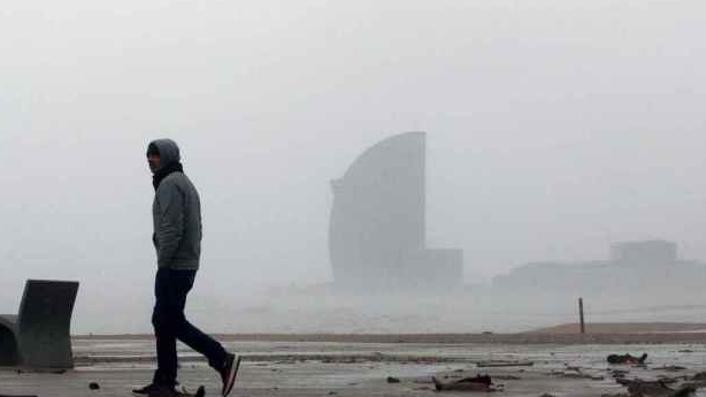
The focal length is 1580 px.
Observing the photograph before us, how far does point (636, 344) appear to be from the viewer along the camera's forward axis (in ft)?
85.5

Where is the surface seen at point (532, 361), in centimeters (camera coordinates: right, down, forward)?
(215, 195, 1890)

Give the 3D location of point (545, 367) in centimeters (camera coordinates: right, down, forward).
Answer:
(212, 186, 1737)

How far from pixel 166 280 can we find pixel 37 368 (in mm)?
5091

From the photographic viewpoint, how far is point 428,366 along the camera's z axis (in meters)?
17.9

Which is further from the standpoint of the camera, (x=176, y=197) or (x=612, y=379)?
(x=612, y=379)

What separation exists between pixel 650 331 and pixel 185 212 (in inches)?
1203

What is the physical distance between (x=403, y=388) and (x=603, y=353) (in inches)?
379

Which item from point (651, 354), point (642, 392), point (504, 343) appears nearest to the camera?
point (642, 392)

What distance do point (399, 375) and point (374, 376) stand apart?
0.35m

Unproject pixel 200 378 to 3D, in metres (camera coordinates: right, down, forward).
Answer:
(-1.49, 1.75, 15.49)

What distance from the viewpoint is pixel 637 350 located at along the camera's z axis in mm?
22964

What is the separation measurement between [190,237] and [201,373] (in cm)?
460

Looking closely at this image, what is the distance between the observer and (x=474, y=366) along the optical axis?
17717 millimetres

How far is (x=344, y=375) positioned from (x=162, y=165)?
416 centimetres

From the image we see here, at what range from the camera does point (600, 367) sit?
17.3 metres

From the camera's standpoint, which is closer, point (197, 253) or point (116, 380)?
point (197, 253)

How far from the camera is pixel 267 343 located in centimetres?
3121

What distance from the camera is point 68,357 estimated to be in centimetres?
1707

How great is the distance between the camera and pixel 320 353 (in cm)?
2376

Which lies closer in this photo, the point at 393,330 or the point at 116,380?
the point at 116,380

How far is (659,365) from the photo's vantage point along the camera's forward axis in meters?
17.6

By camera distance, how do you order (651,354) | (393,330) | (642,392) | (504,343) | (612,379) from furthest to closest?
(393,330) → (504,343) → (651,354) → (612,379) → (642,392)
